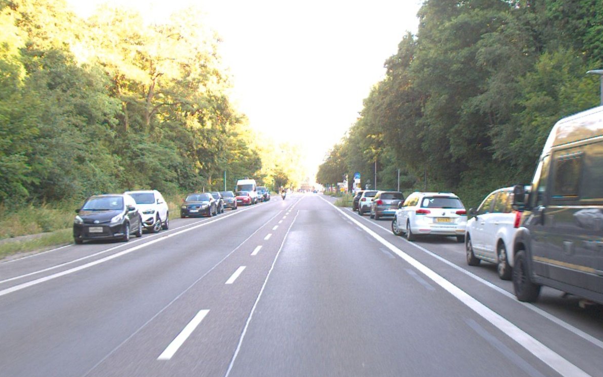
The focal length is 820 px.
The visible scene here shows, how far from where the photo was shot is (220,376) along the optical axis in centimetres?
683

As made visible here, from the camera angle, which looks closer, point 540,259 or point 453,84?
point 540,259

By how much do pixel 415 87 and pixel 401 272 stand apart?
101ft

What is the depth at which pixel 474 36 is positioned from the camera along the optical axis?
43.7 meters

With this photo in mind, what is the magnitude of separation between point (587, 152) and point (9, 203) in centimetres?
2994

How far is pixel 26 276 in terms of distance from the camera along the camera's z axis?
16436 mm

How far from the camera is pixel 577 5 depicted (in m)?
36.0

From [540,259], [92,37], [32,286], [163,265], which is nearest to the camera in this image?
[540,259]

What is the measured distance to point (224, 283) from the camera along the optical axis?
13.7 metres

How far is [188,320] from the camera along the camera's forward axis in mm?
9774

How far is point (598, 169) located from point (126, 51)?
63.5 m

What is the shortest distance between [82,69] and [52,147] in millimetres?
17024

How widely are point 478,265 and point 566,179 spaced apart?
705 cm

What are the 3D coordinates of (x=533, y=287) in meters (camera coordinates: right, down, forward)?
(3.24, 1.32, 11.39)

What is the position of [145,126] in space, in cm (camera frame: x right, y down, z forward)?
(-1325, -498, 7023)

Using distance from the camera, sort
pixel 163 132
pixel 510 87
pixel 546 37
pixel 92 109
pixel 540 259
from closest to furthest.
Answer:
pixel 540 259 → pixel 510 87 → pixel 546 37 → pixel 92 109 → pixel 163 132

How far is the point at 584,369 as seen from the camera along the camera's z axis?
7179mm

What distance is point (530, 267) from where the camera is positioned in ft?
36.8

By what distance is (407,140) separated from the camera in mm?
55581

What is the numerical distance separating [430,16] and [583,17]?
12.0 metres

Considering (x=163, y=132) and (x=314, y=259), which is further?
(x=163, y=132)

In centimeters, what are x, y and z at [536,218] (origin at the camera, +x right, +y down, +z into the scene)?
(322, 39, 1113)

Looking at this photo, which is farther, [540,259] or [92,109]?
[92,109]
